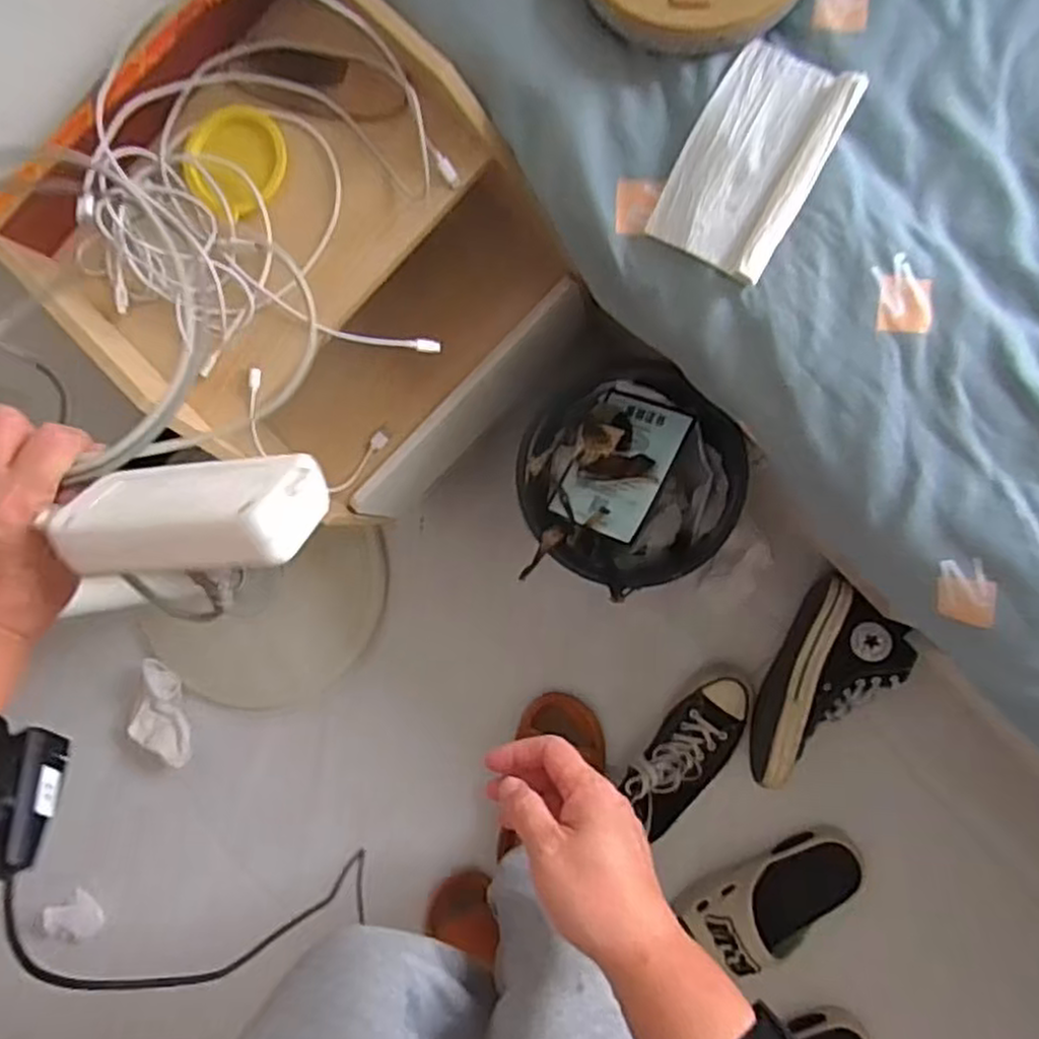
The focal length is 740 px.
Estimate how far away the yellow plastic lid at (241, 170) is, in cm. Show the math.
Edges: (236, 104), (236, 222)
True size across the line of sight ≈ 10.0 cm
Size in the image = 222 - 104 = 118 px
Distance from the camera = focal length × true size / size in the image = 740 × 10.0 / 118 = 62.7 cm
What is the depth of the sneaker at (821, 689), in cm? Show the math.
Edges: (880, 612), (752, 777)
True size across the line of sight ≈ 26.3 cm
Size in the image = √((880 - 752)² + (777 - 612)²) = 209 px
Distance from the camera = focal length × true size / size in the image = 740 × 26.3 / 209 = 93.1 cm
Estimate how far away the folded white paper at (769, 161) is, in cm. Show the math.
Edges: (807, 61), (698, 260)
True size across the line of sight ≈ 16.3 cm
Size in the image = √((807 - 698)² + (260 - 61)²) = 227 px
Distance from the camera = focal length × true size / size in the image = 740 × 16.3 / 227 = 53.1 cm
